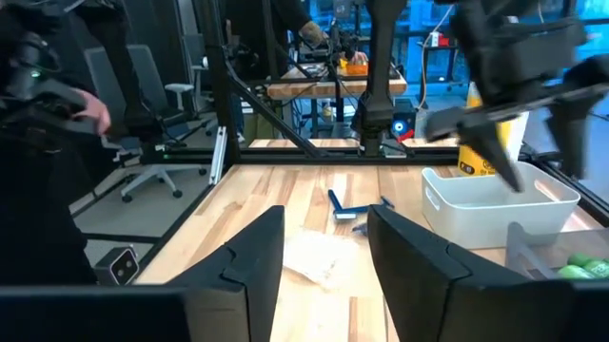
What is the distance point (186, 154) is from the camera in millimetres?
866

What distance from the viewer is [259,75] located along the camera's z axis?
1.95 metres

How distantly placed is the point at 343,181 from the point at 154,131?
487 mm

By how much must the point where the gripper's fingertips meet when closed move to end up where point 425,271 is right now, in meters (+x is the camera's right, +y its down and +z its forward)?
(0.016, 0.004, -0.042)

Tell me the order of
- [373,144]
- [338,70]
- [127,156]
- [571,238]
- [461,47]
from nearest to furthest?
[461,47], [571,238], [373,144], [338,70], [127,156]

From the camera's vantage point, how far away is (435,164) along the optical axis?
0.74m

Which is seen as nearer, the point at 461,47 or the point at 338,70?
the point at 461,47

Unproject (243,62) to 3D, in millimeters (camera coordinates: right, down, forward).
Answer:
(-365, -660, 1911)

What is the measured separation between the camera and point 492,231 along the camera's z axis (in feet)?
1.48

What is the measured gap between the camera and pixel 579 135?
28.8 cm

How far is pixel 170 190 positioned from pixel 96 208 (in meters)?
0.52

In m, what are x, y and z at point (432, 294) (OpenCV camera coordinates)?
(0.028, 0.027, 0.066)

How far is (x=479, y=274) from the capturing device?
60 millimetres

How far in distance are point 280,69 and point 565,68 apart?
1.83 metres

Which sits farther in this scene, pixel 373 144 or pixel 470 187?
pixel 373 144

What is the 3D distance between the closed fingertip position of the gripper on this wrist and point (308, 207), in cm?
50.8

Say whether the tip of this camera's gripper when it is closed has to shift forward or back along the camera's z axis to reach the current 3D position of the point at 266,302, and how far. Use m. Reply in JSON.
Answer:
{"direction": "back", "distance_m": 0.033}

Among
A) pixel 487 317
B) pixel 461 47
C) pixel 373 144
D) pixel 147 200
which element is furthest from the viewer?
pixel 147 200

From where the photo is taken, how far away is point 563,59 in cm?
25.4

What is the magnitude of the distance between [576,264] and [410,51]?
4.32 m

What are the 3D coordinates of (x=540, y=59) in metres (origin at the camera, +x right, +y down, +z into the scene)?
(0.201, -0.093, 0.260)

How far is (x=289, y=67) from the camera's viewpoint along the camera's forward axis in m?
2.12

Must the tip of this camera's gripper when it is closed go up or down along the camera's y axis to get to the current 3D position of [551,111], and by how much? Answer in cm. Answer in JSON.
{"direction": "up", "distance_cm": 7.7}

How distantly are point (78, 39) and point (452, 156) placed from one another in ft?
8.54

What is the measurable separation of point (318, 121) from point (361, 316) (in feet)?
9.02

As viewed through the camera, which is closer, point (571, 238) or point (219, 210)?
point (571, 238)

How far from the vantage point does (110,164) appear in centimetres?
254.2
